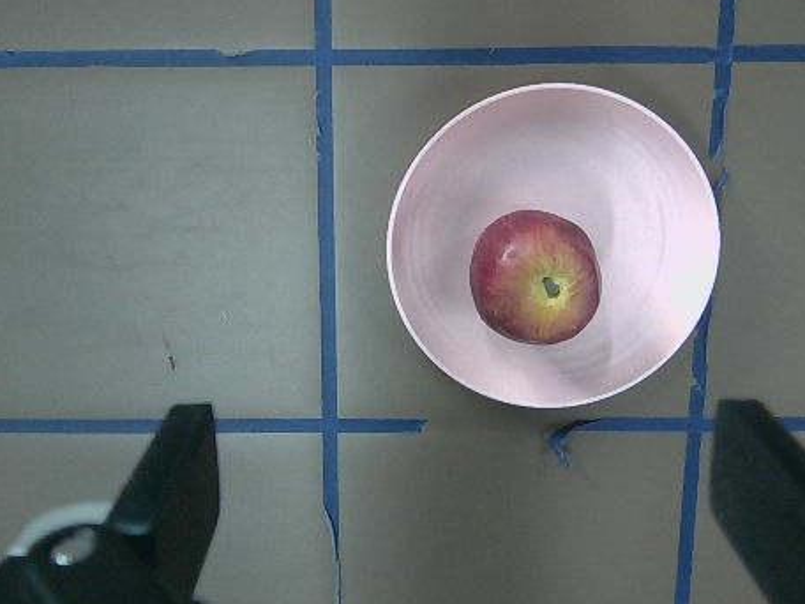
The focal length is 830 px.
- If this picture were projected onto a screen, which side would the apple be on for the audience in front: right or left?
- Right.
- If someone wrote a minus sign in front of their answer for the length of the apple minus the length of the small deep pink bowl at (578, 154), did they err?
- No.
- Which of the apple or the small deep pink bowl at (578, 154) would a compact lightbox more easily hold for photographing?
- The apple.
